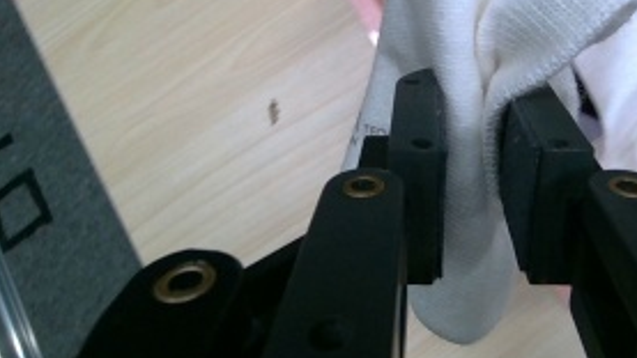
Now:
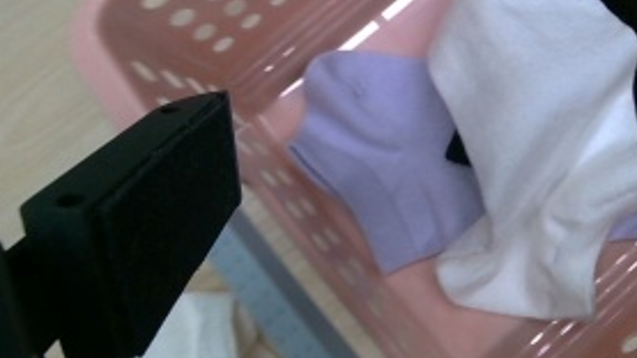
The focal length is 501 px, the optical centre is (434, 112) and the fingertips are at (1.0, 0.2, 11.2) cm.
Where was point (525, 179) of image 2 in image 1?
[632, 109]
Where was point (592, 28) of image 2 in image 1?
out of view
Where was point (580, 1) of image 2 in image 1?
out of view
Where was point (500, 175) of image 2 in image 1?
[615, 103]
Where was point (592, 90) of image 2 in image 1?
out of view
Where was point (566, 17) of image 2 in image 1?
out of view
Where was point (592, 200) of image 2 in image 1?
out of view
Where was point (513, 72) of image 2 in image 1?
[627, 34]
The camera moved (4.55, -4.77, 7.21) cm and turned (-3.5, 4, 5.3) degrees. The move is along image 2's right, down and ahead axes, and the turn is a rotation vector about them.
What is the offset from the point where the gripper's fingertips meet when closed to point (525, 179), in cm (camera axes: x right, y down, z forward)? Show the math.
Match in image 1: (632, 109)
Lens distortion: small
Corrected for the turn = (632, 109) rotated by (3.5, -4, -5.3) degrees = (591, 63)
Parallax in y = 63 - 179 = -116 px
Pixels from centre = 63 - 112 = -49 px
Depth = (focal length * move down - pixels from centre * move ahead) / parallax = (501 * (-4.77) - (-49) * 7.21) / (-116) = (-2389.77 - (-353.29)) / (-116) = -2036.48 / (-116) = 17.6 cm
Right of the camera = (x - centre x) * depth / focal length = (525 - 434) * 17.6 / 501 = 3.2 cm
Down from the camera = (y - centre y) * depth / focal length = (179 - 112) * 17.6 / 501 = 2.4 cm
Offset = (right, down, depth) - fingertips = (3.2, 2.4, 17.6) - (1.0, 0.2, 11.2) = (2.2, 2.2, 6.4) cm
Between the fingers? no
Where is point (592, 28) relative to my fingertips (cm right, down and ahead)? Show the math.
Match in image 1: out of view, so can't triangulate
Depth ≈ 18.9 cm
Right of the camera = (x - centre x) * depth / focal length = (592 - 434) * 18.9 / 501 = 6.0 cm
Down from the camera = (y - centre y) * depth / focal length = (28 - 112) * 18.9 / 501 = -3.2 cm
Offset = (right, down, depth) - fingertips = (6.0, -3.2, 18.9) - (1.0, 0.2, 11.2) = (5.0, -3.4, 7.7) cm
Between the fingers? no
